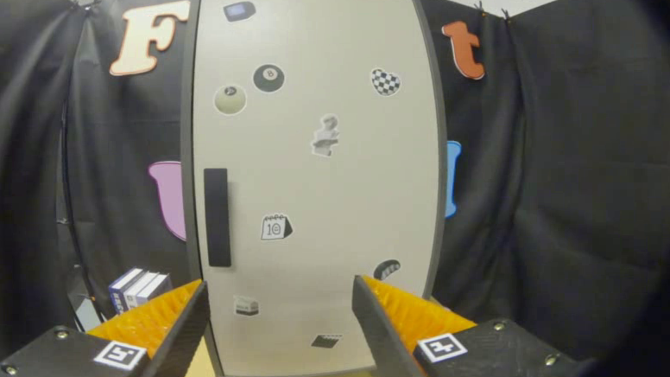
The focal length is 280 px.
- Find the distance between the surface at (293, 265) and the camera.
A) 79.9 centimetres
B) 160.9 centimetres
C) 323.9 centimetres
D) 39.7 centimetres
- D
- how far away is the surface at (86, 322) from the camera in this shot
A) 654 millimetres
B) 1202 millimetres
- A
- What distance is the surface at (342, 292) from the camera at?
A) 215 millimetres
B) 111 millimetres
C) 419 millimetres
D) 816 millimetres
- C
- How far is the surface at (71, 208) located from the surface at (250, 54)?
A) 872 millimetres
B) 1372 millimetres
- A
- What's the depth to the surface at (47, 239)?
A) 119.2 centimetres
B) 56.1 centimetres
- B
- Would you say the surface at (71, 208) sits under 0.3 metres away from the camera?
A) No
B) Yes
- A
